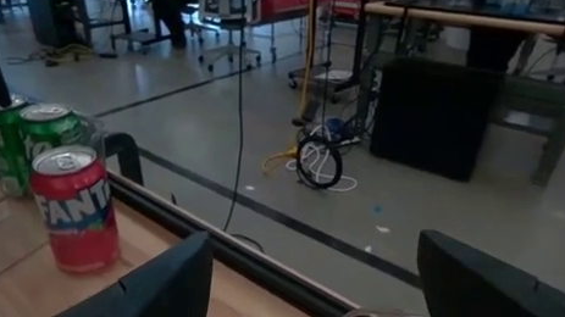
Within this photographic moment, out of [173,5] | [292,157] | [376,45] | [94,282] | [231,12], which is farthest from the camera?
[173,5]

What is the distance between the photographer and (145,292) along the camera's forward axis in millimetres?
68

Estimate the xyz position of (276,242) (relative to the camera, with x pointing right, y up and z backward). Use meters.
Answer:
(-0.029, -0.379, -1.786)

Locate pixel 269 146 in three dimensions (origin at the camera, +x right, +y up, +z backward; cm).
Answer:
(-9.2, 7.4, -265.4)

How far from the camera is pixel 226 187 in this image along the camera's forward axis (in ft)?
7.188

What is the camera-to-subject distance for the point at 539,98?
7.380 feet

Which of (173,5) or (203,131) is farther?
(173,5)

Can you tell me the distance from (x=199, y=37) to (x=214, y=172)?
315.8cm

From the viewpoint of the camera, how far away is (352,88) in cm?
360.5

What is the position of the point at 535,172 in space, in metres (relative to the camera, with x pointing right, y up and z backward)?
(1.509, -0.086, -2.409)

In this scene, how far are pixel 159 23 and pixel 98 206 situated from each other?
503.0cm

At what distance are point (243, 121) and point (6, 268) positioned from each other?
8.657 feet

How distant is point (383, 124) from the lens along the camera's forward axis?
8.151 feet

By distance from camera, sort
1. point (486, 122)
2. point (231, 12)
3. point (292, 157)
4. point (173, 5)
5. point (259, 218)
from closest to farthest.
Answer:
point (259, 218) < point (486, 122) < point (292, 157) < point (231, 12) < point (173, 5)

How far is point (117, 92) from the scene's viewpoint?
3.477 m

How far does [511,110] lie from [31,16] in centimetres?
493.9

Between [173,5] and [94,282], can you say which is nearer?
[94,282]

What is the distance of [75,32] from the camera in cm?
469.6

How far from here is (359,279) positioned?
1.596m

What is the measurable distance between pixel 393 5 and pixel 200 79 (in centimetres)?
203.2

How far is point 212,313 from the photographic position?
36.7 centimetres

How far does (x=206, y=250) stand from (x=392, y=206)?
2.090 metres

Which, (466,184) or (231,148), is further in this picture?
(231,148)
